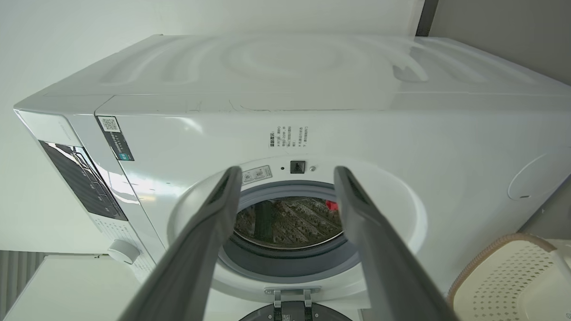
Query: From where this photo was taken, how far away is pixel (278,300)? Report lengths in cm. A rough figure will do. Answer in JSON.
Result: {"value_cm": 58}
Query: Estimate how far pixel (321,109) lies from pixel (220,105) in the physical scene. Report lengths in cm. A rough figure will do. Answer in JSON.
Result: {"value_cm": 12}
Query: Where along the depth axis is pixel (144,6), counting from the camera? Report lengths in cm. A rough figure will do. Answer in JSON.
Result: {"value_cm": 69}
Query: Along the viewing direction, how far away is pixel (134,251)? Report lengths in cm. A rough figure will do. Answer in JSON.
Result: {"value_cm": 45}
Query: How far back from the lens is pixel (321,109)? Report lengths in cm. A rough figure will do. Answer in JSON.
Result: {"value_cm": 28}
